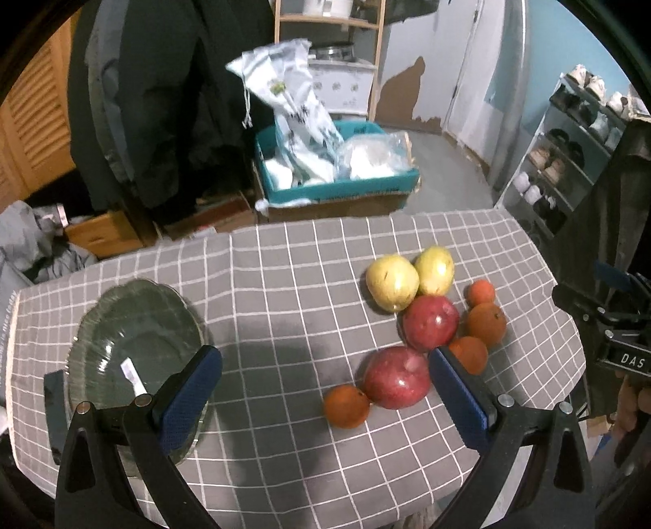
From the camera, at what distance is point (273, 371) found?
0.821ft

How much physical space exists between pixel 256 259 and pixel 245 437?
222 mm

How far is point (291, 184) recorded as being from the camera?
512 millimetres

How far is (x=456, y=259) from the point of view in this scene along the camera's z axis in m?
0.38

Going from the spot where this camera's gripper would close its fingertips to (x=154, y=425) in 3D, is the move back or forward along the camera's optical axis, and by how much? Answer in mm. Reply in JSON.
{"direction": "back", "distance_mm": 77}

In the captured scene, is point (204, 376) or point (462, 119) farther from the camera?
point (462, 119)

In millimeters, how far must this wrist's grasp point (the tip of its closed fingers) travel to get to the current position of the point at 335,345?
164

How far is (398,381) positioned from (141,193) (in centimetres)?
58.5

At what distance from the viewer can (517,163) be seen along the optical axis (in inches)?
39.81

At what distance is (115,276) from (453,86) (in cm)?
204.9

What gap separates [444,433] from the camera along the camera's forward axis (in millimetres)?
225

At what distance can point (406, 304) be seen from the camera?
0.937ft

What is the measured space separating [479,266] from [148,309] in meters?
0.51

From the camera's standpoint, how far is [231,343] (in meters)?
0.26

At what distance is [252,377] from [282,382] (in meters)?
0.03

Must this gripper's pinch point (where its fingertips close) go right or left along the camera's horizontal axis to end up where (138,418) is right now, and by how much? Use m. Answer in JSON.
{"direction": "left", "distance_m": 0.057}

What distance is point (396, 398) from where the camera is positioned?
212 mm

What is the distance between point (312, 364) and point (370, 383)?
72 millimetres

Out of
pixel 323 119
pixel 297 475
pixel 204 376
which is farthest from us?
pixel 323 119

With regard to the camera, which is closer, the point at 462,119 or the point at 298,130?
the point at 298,130

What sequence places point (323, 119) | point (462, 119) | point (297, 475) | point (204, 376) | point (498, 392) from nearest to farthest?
point (204, 376) < point (297, 475) < point (498, 392) < point (323, 119) < point (462, 119)

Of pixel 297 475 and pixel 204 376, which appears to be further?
pixel 297 475

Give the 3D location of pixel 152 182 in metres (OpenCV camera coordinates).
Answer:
(-0.364, -0.196, 0.411)

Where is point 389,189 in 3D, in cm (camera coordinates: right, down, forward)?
(15.0, -19.5, 53.2)

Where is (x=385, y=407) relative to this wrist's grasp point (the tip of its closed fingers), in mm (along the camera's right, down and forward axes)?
(63, 100, 93)

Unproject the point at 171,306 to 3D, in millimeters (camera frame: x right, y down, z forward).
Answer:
(-174, 36, 244)

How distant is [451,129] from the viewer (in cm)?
146.7
